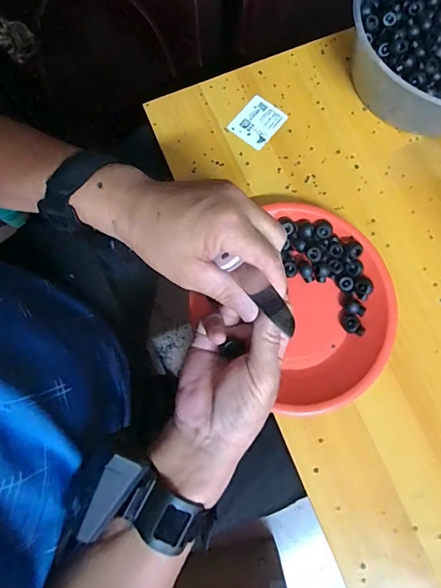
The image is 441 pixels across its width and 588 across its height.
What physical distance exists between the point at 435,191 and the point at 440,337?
156mm

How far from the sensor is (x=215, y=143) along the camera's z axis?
45.6cm

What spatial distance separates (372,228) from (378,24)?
0.223m

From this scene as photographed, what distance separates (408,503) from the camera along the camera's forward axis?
0.426 metres

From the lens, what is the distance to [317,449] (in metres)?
0.431

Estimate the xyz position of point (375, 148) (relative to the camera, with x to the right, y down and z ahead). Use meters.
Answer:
(0.182, -0.175, 0.451)

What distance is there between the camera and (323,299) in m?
0.440

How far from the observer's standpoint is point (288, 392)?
42.1 centimetres

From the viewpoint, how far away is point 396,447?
425 mm

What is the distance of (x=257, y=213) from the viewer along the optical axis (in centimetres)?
29.6

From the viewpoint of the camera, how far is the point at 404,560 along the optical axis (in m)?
0.422

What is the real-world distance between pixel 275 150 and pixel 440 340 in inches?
10.30

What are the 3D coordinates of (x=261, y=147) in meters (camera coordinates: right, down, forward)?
(0.050, -0.179, 0.455)

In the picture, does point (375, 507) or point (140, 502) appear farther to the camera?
point (375, 507)

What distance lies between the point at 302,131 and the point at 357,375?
269 mm

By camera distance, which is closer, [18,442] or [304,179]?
[18,442]

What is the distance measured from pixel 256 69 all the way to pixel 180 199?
0.933 ft

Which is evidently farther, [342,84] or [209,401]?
[342,84]

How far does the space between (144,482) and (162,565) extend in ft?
0.174

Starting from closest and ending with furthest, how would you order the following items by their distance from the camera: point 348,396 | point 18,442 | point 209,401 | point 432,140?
point 18,442 → point 209,401 → point 348,396 → point 432,140

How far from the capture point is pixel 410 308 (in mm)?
438

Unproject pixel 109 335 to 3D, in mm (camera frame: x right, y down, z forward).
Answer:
(-124, 36, 481)

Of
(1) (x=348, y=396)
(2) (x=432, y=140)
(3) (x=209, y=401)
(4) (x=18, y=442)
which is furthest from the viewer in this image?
(2) (x=432, y=140)
